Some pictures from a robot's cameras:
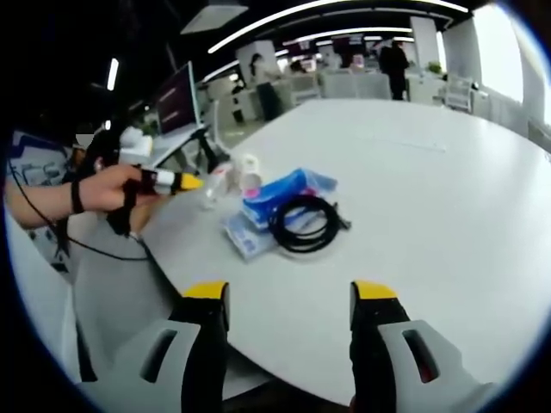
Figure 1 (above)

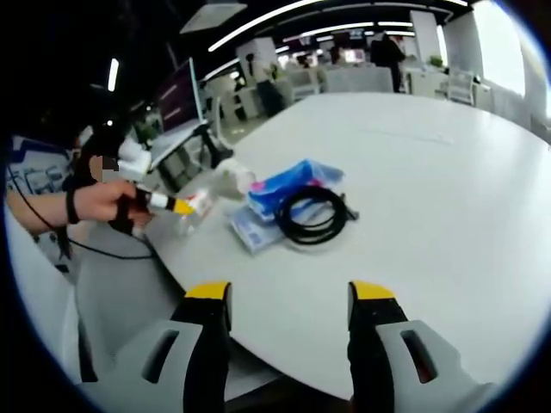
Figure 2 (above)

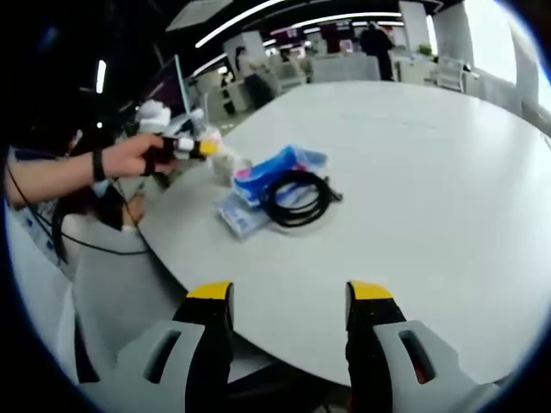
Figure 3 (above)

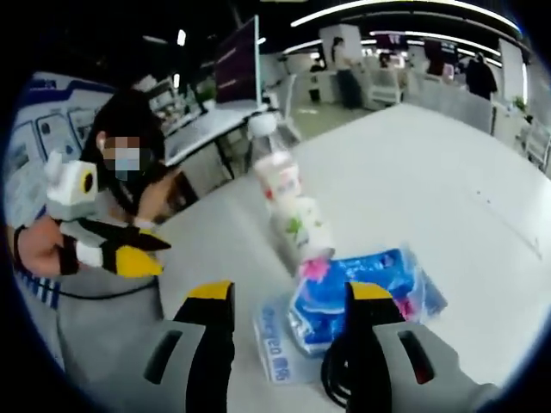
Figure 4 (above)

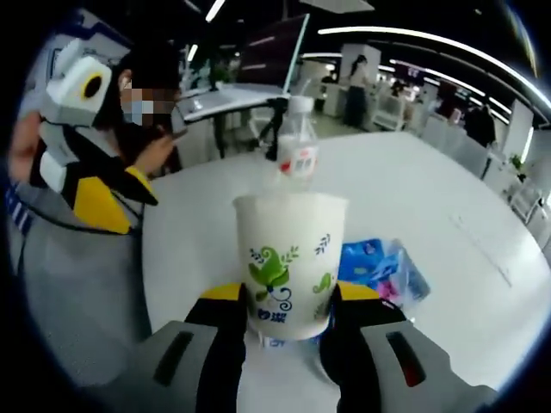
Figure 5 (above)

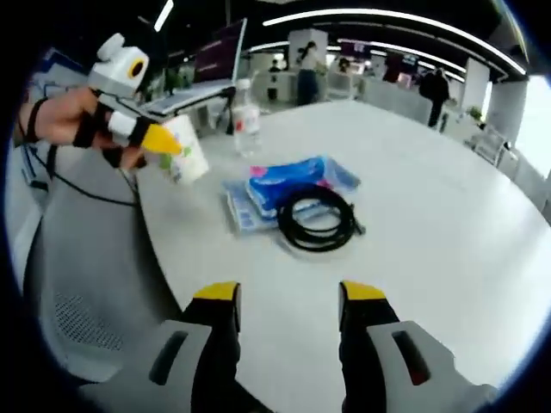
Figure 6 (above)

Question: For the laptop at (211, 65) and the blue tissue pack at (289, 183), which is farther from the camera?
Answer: It's the laptop.

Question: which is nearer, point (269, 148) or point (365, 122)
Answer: Closer: point (269, 148)

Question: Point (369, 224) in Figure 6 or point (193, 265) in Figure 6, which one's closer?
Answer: That would be point (193, 265) in Figure 6.

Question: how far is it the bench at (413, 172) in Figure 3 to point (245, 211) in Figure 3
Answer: roughly 30.6 centimeters

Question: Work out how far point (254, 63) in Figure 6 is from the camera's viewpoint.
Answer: The depth is 354.4 centimeters.

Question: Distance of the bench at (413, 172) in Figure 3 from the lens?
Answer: I'd estimate 26.2 centimeters.

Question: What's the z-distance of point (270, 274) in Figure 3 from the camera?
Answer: Close to 22.3 centimeters.

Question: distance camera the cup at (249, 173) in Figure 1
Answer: I'd say 37.5 centimeters.

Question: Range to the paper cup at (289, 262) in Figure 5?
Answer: 8.2 centimeters or so.

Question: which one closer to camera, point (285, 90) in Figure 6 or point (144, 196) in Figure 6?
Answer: It's point (144, 196) in Figure 6.

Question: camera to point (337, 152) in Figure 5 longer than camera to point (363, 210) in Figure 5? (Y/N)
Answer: Y

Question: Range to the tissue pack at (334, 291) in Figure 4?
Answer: I'd estimate 17.2 centimeters.

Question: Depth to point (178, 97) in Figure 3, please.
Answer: Close to 46.9 centimeters.

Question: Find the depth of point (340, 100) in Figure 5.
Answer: 329.4 centimeters or so.

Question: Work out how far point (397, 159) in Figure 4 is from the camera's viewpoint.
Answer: 35.9 centimeters.

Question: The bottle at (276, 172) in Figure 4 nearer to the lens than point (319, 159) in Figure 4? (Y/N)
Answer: Y

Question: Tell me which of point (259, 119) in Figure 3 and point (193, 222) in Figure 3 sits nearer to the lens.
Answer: Point (193, 222) in Figure 3, it seems.

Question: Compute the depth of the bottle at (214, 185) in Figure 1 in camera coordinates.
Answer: Depth: 41.4 centimeters.

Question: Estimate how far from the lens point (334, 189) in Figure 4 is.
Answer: Around 33.7 centimeters.

